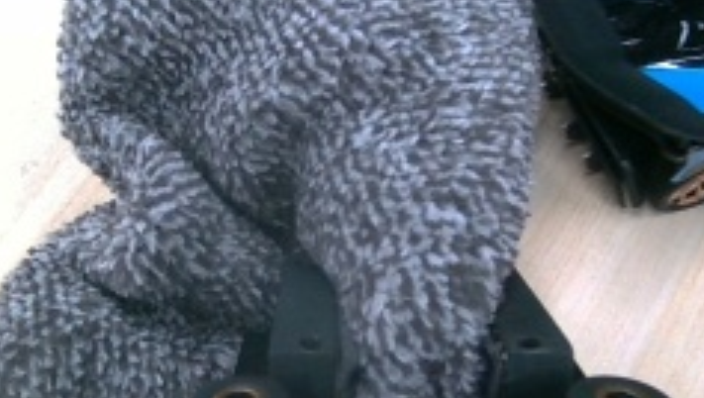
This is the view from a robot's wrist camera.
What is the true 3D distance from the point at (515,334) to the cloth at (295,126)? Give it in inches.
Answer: Roughly 1.6in.
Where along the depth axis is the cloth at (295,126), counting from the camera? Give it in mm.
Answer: Roughly 91mm.
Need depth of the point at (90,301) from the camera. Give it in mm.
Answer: Roughly 95mm.
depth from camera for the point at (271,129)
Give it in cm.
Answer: Roughly 9.1cm.
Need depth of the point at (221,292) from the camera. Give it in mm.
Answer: Roughly 95mm.
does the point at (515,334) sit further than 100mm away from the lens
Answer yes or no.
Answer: No.
